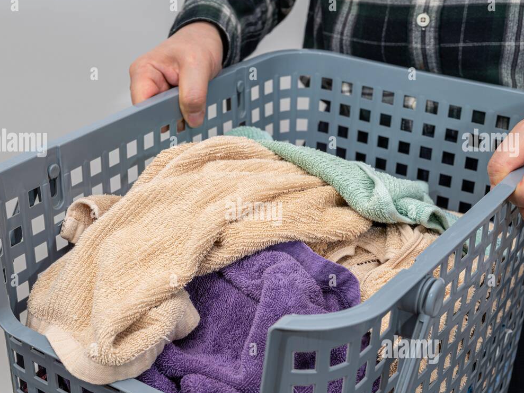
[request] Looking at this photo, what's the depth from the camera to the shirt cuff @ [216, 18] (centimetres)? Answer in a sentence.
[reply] The depth is 129.2 cm.
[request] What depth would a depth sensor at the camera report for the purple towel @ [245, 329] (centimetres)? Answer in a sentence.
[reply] The depth is 102.1 cm.
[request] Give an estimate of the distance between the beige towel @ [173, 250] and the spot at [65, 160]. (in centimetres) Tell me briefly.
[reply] Close to 15.5 cm.
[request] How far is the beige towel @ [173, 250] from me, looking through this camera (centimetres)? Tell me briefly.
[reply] Approximately 101.0 cm.
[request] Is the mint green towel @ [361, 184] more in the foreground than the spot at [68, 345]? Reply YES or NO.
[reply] NO
